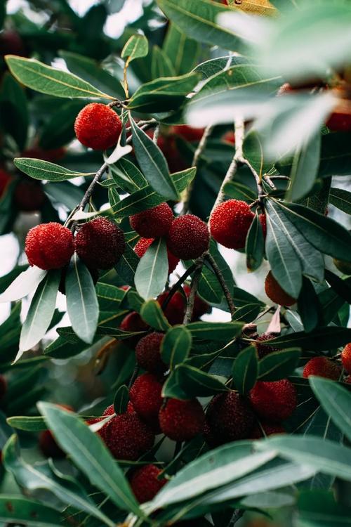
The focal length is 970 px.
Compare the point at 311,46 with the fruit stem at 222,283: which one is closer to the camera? the point at 311,46
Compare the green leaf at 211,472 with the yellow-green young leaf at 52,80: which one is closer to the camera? the green leaf
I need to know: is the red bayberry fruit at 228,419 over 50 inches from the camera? no
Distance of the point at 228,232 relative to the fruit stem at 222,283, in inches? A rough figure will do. 1 inch
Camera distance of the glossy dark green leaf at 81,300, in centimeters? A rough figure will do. 50 centimeters
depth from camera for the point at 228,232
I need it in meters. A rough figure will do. 0.52 meters
